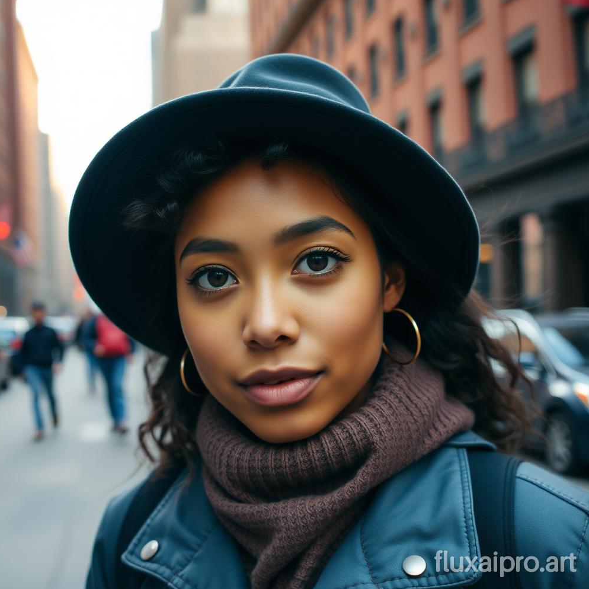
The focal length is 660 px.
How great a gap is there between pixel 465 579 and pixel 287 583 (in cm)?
38

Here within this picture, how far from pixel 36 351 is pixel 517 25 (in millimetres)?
15090

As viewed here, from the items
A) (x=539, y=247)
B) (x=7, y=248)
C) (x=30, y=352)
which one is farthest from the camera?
(x=7, y=248)

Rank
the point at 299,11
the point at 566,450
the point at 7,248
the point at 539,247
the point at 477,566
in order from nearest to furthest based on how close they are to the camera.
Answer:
the point at 477,566 → the point at 566,450 → the point at 539,247 → the point at 299,11 → the point at 7,248

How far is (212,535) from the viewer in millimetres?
1542

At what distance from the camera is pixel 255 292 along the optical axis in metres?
1.42

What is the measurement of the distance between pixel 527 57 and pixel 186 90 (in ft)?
193

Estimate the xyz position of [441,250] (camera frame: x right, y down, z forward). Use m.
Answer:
(0.38, -0.11, 1.69)

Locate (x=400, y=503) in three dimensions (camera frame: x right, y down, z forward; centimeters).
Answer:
(22, 44, 139)

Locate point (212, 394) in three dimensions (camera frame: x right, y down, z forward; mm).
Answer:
(-203, 246, 1626)

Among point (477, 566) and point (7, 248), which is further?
point (7, 248)

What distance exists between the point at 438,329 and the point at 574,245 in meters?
17.4

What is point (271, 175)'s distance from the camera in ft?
4.80

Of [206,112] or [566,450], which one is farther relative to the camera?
[566,450]

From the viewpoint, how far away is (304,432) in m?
1.40

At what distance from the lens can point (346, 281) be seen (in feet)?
4.75

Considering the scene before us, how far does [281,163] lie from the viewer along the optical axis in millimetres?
1476

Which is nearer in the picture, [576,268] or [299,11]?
[576,268]

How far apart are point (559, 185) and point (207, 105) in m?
17.1

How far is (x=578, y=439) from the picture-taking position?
249 inches

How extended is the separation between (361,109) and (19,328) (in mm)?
23982

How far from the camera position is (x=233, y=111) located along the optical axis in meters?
1.44

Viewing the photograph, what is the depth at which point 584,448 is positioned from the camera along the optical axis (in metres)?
6.26
